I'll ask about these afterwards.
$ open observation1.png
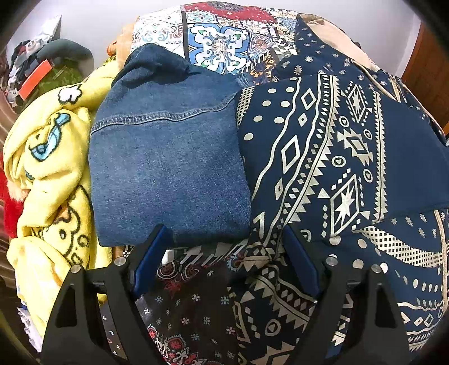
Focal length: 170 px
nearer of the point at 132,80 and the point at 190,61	point at 132,80
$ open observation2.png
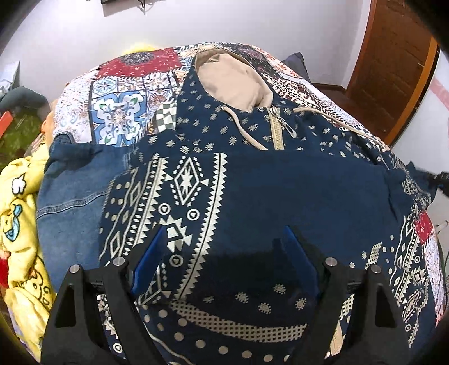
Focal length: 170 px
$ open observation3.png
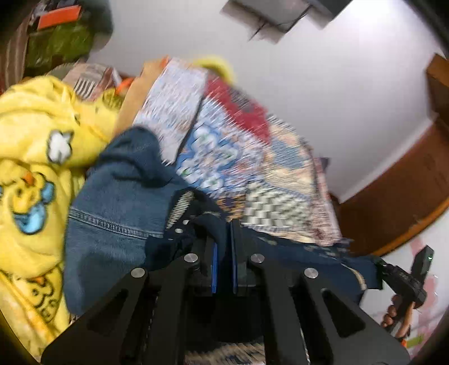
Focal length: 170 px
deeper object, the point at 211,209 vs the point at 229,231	point at 211,209
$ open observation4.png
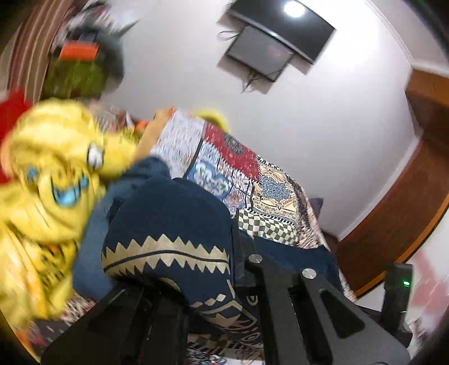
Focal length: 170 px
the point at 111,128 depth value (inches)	23.2
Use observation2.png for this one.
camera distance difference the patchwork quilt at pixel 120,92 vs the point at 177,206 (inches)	5.1
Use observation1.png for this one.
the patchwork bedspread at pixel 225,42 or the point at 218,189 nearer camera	point at 218,189
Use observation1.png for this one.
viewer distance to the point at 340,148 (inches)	4.2
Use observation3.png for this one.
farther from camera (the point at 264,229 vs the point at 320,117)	point at 320,117
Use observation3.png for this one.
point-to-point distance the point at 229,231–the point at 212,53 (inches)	45.8
